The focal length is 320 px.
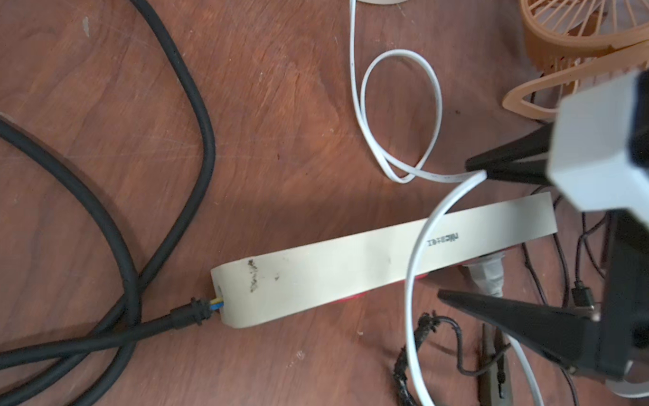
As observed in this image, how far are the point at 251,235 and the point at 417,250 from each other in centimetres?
9.2

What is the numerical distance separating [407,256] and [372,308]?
0.049 metres

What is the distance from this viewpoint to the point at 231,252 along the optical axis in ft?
0.568

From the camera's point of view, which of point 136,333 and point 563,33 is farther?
point 563,33

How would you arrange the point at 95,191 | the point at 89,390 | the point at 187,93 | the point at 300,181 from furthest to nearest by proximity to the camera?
the point at 300,181
the point at 187,93
the point at 95,191
the point at 89,390

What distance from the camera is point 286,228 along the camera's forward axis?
193mm

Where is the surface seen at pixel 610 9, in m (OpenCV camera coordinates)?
(0.210, -0.133, 0.289)

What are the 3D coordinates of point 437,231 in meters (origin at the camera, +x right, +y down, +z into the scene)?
(0.064, 0.017, 0.194)

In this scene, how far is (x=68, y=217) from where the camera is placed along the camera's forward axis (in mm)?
138

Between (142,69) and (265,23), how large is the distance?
0.286ft

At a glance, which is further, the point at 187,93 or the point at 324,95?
the point at 324,95

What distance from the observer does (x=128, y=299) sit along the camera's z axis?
13.5 cm

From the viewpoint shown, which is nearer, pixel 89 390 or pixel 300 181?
pixel 89 390

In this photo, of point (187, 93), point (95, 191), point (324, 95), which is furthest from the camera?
point (324, 95)

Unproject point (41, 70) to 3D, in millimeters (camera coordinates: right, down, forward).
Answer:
(-139, -61, 148)

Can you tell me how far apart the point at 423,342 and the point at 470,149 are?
155 mm

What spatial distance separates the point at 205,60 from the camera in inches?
7.58

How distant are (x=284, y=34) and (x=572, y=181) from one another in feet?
0.588

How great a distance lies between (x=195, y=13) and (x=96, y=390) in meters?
0.199

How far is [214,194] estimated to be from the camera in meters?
0.176

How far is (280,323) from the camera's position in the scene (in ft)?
0.584

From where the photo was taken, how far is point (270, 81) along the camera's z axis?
21.2cm

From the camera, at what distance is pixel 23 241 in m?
0.128
